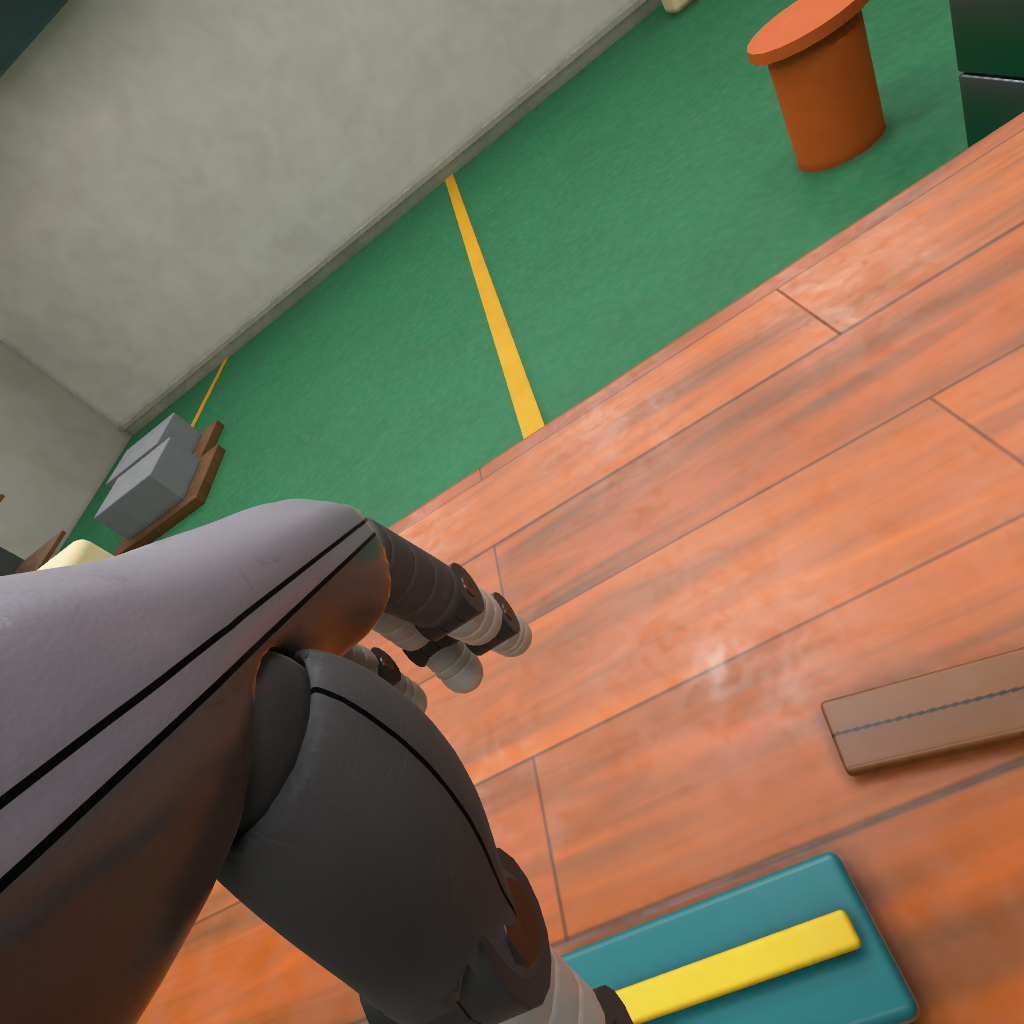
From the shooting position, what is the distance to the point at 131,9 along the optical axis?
5300 mm

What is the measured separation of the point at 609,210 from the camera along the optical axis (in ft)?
11.278

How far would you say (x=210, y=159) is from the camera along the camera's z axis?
6048mm

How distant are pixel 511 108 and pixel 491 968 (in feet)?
23.776

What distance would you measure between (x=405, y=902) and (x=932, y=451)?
56.6 cm

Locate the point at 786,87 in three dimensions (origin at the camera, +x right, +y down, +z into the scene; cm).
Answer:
(101.8, -157.5, 228.5)

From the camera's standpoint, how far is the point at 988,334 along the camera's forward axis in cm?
54.1

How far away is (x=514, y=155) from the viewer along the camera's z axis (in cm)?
544.3

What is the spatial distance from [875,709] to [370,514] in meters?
2.585

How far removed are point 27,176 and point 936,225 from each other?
7.891m

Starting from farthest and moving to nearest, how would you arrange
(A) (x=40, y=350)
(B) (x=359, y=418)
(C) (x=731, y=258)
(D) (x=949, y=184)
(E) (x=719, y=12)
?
(A) (x=40, y=350) > (E) (x=719, y=12) > (B) (x=359, y=418) > (C) (x=731, y=258) > (D) (x=949, y=184)

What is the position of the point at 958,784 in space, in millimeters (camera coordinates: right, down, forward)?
(263, 160, 363)

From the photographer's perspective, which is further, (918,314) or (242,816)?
(918,314)

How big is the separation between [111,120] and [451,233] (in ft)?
11.795

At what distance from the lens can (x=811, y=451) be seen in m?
0.571

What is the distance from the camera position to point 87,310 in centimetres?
673.6

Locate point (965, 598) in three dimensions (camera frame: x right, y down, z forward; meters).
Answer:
(0.310, 0.059, 0.422)

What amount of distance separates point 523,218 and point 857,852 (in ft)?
14.556

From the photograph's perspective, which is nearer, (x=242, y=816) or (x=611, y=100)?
(x=242, y=816)

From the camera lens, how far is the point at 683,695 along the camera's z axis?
0.495 m

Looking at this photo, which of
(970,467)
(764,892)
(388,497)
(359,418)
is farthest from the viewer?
(359,418)

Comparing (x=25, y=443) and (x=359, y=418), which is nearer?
(x=359, y=418)

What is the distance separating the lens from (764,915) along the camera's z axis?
0.362m
